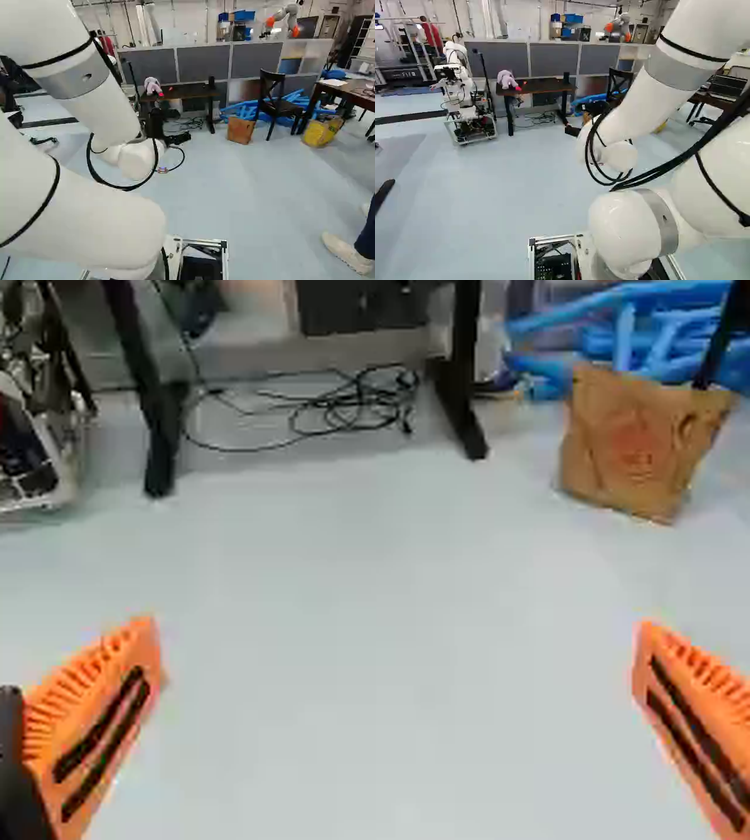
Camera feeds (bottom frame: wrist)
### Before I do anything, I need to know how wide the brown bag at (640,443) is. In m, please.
0.32 metres

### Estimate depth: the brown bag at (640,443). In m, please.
1.44 metres

